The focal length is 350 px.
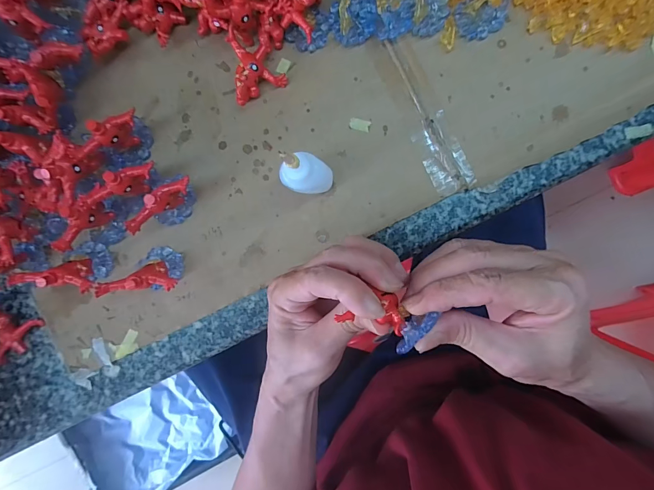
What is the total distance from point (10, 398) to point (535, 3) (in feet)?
1.68

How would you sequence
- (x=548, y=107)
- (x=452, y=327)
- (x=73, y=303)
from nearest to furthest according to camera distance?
(x=452, y=327) < (x=548, y=107) < (x=73, y=303)

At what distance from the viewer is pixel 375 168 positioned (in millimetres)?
265

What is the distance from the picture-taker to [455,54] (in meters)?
0.26

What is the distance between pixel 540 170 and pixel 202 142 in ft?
0.84

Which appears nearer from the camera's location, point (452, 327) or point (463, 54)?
point (452, 327)

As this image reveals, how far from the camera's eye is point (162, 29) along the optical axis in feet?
0.88

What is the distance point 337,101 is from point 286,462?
0.27 meters

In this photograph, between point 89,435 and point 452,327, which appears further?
point 89,435

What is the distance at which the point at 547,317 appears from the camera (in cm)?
17.5

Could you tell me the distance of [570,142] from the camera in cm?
25.4

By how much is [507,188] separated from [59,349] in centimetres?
37.7

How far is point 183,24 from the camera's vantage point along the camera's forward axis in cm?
27.2

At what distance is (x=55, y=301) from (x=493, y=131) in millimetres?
367

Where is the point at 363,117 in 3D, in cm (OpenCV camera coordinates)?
(2.7, -9.5, 26.3)

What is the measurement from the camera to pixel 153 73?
0.28 meters

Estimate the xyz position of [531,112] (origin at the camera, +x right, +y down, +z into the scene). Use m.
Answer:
(0.147, -0.096, 0.254)

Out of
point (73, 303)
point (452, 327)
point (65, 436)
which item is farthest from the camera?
point (65, 436)

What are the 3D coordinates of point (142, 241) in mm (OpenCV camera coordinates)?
(-147, -3, 281)

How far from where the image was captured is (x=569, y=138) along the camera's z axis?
0.25m

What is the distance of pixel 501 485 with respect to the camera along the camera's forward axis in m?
0.19

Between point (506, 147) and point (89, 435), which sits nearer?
point (506, 147)

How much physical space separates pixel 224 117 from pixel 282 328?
16.9 centimetres
